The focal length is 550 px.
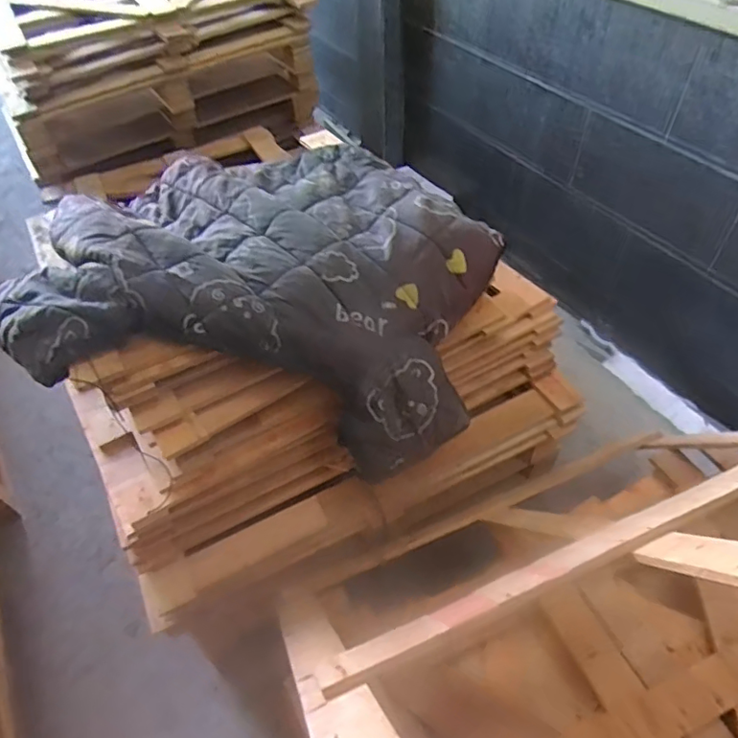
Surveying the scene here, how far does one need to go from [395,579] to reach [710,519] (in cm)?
69.8

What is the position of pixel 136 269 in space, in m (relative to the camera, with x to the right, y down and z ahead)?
(-0.400, -0.169, 0.941)

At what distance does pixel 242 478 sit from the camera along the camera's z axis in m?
1.077

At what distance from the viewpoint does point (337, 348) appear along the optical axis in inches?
39.92

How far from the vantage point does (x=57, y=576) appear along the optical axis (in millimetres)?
1531

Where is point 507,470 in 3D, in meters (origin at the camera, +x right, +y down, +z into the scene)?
(0.351, 0.258, 1.387)

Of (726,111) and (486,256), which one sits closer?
(486,256)

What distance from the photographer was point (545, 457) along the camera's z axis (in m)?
1.461

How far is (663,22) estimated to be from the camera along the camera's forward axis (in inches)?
65.96

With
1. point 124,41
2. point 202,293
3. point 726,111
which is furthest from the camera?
point 124,41

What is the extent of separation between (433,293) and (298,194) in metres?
0.377

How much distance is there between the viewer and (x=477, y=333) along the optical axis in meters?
1.196

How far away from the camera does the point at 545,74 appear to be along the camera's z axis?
2.111 m

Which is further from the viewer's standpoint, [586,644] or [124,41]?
[124,41]

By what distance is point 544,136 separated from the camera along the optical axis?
2.230m

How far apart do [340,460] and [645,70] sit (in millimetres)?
1586

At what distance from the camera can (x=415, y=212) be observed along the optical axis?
1.109 metres

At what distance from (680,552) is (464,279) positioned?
61.1 centimetres

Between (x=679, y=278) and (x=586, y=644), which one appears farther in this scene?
(x=679, y=278)

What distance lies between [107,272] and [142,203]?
40.7 cm

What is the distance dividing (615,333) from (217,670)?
1930 mm

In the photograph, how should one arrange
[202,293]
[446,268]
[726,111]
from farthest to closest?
[726,111], [446,268], [202,293]

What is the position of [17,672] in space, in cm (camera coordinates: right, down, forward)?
(-91.0, 78.6, 136.1)
